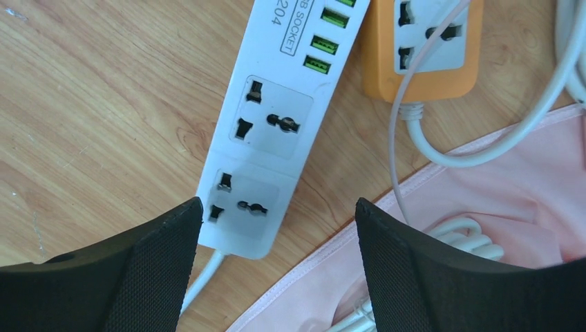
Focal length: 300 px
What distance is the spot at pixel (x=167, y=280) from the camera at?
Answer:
The distance from the camera to the spot at pixel (x=167, y=280) is 106 mm.
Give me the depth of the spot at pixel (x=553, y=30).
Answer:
The image puts the spot at pixel (x=553, y=30) at a depth of 166 mm.
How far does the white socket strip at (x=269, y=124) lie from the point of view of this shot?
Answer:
The white socket strip at (x=269, y=124) sits 147 mm from the camera.
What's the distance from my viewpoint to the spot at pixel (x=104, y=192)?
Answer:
The range from the camera to the spot at pixel (x=104, y=192) is 187 mm.
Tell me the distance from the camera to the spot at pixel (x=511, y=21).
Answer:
In camera coordinates, the spot at pixel (x=511, y=21) has a depth of 165 mm.
